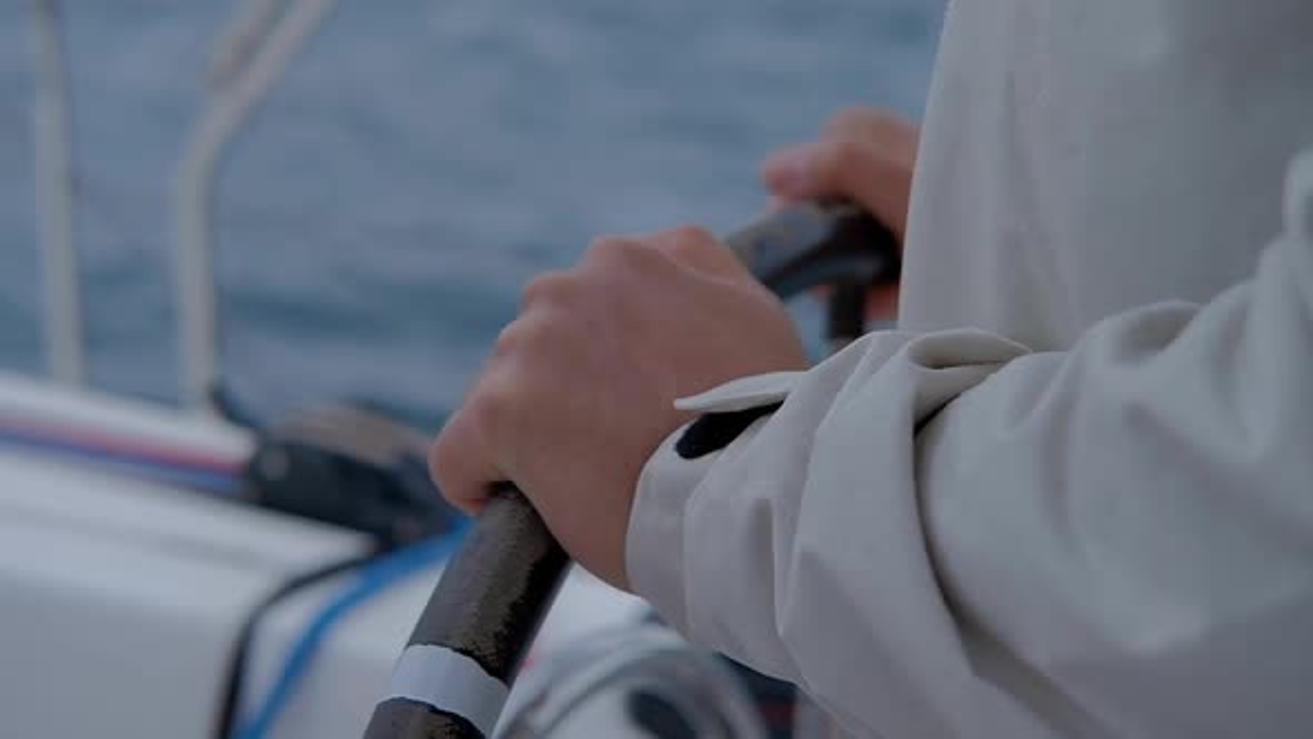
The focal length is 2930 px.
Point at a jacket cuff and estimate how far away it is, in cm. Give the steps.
Position in the image: (679, 488)
Edges: (637, 593), (742, 379)
Span in pixels = √((742 − 637)² + (593 − 379)²) = 238 px
True span ≈ 8.5 cm
Depth = focal length × true span / span in pixels = 2930 × 8.5 / 238 = 104.6 cm
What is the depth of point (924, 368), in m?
0.971
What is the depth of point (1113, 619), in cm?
88.3
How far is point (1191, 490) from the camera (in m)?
0.874
